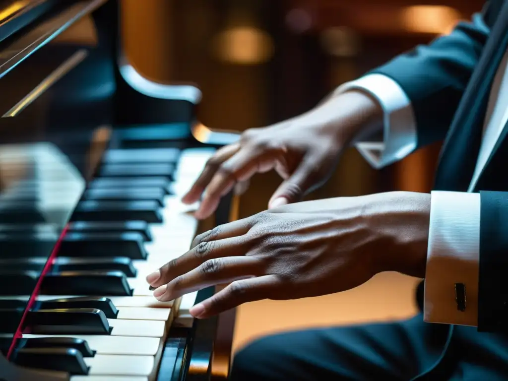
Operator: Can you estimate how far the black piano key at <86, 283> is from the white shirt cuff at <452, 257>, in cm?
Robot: Around 29.3 cm.
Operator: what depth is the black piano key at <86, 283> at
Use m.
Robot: That's 0.719 m.
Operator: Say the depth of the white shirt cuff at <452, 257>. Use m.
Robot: Approximately 0.671 m.
